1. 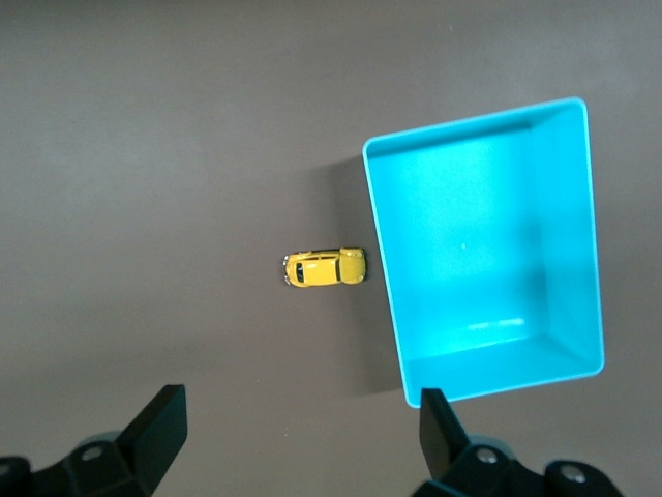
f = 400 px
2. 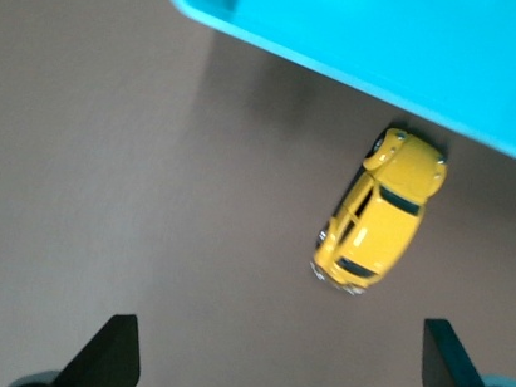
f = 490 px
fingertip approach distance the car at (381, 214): 5 inches.
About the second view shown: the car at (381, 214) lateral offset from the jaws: Right 2 inches.
